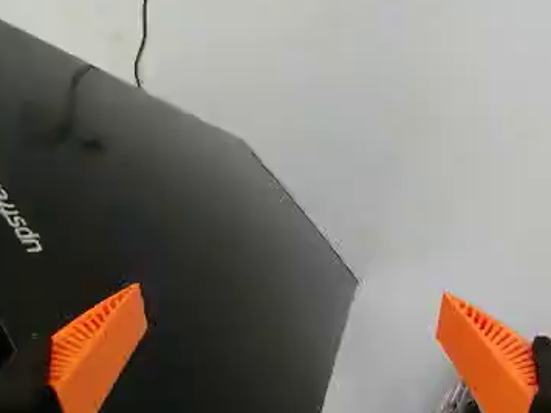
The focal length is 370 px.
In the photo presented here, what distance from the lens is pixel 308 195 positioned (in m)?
0.915

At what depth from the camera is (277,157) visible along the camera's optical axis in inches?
36.92

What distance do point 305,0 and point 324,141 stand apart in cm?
35.4

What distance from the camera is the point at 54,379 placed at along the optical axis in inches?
4.70

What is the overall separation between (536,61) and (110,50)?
3.564ft

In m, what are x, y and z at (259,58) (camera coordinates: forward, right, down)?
(0.963, -0.038, -0.376)

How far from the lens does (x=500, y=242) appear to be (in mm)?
799

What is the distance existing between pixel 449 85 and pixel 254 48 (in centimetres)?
48.6

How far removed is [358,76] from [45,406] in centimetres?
90.8

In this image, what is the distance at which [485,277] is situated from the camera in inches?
31.63

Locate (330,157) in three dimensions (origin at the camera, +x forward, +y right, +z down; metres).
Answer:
(0.909, 0.137, -0.119)

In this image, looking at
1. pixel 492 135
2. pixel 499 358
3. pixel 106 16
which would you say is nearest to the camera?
pixel 499 358

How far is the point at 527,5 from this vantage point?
798 mm

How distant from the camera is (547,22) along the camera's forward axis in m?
0.787

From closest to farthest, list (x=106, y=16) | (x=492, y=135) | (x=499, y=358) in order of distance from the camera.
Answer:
(x=499, y=358) → (x=492, y=135) → (x=106, y=16)

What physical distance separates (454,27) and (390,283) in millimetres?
610

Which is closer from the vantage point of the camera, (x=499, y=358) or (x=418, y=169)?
(x=499, y=358)

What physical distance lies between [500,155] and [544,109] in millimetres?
133

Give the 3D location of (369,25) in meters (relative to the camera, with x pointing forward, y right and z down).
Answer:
(0.890, 0.226, -0.431)

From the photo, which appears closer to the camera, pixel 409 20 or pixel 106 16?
pixel 409 20

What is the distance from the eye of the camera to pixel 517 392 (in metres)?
0.113

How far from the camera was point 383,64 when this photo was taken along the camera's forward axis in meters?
0.880

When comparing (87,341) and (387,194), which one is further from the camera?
(387,194)
